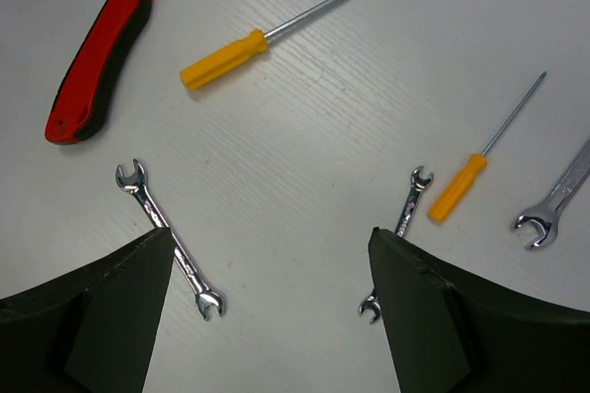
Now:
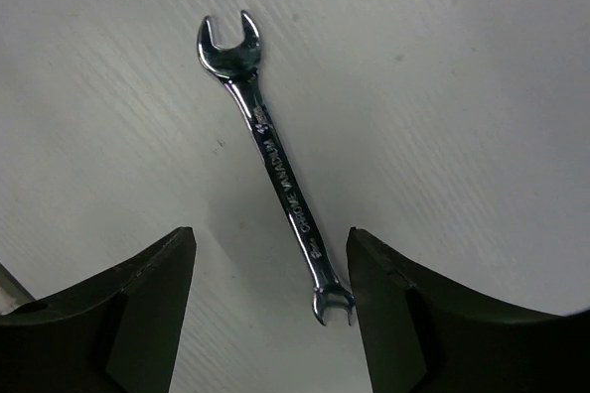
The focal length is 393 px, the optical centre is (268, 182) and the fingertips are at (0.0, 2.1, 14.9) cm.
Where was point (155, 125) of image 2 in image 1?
[100, 221]
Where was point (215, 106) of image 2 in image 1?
[128, 206]
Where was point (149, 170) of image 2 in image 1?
[92, 240]
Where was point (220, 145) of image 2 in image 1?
[134, 225]
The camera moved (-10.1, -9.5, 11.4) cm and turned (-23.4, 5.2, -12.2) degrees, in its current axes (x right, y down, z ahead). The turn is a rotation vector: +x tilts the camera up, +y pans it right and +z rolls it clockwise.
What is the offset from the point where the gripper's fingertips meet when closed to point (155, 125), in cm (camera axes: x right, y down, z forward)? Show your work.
In image 1: (100, 221)
Lens distortion: small
With the camera's turn undone = (100, 221) rotated by (23.4, -5.2, 12.2) degrees = (56, 9)
Parallax in y = 9 − 125 = -116 px
Pixels from centre = 9 − 182 = -173 px
Depth = (focal length × move down − pixels from centre × move ahead) ÷ parallax = (393 × (-9.5) − (-173) × 11.4) ÷ (-116) = (-3733.5 − (-1972.2)) ÷ (-116) = -1761.3 ÷ (-116) = 15.2 cm
Right of the camera = (x − centre x) × depth ÷ focal length = (155 − 268) × 15.2 ÷ 393 = -4.4 cm
Down from the camera = (y − centre y) × depth ÷ focal length = (125 − 182) × 15.2 ÷ 393 = -2.2 cm
From the fingertips = (right, down, depth) − fingertips = (-4.4, -2.2, 15.2) − (0.0, 2.1, 14.9) = (-4.4, -4.3, 0.3) cm
If I closed now, would that point be between the fingertips? no
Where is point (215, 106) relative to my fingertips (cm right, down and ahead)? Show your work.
In image 1: (128, 206)
Lens distortion: small
With the camera's turn undone = (128, 206) rotated by (23.4, -5.2, 12.2) degrees = (89, -1)
Parallax in x = 89 − 215 = -126 px
Pixels from centre = 89 − 268 = -179 px
Depth = (focal length × move right − pixels from centre × move ahead) ÷ parallax = (393 × (-10.1) − (-179) × 11.4) ÷ (-126) = (-3969.3 − (-2040.6)) ÷ (-126) = -1928.7 ÷ (-126) = 15.3 cm
Right of the camera = (x − centre x) × depth ÷ focal length = (215 − 268) × 15.3 ÷ 393 = -2.1 cm
Down from the camera = (y − centre y) × depth ÷ focal length = (106 − 182) × 15.3 ÷ 393 = -3.0 cm
From the fingertips = (right, down, depth) − fingertips = (-2.1, -3.0, 15.3) − (0.0, 2.1, 14.9) = (-2.1, -5.1, 0.4) cm
If I closed now, would that point be between the fingertips? no
